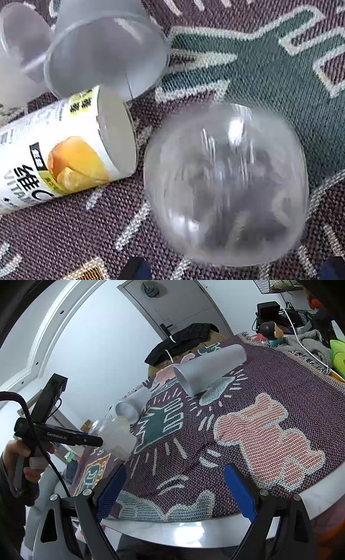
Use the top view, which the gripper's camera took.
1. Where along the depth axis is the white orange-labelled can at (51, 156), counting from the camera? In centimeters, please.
19.1 cm.
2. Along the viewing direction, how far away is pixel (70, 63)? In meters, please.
0.208 m.
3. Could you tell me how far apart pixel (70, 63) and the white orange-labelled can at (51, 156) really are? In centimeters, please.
6.2 cm.
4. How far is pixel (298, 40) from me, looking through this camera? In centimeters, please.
23.8 cm.
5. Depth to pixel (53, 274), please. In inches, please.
8.9 in.
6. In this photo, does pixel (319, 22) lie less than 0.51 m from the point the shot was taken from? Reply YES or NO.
YES.
